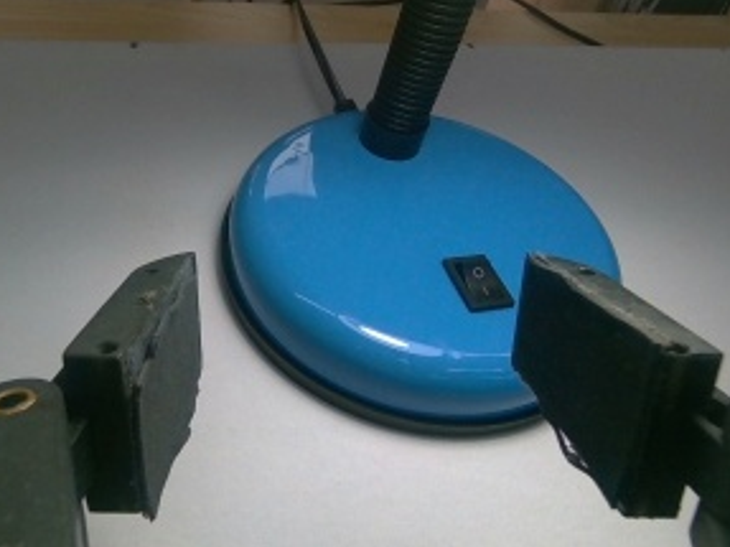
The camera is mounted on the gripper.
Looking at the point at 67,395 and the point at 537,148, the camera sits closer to the point at 67,395.
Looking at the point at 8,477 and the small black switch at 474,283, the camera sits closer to the point at 8,477.
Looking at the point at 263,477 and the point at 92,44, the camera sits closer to the point at 263,477.
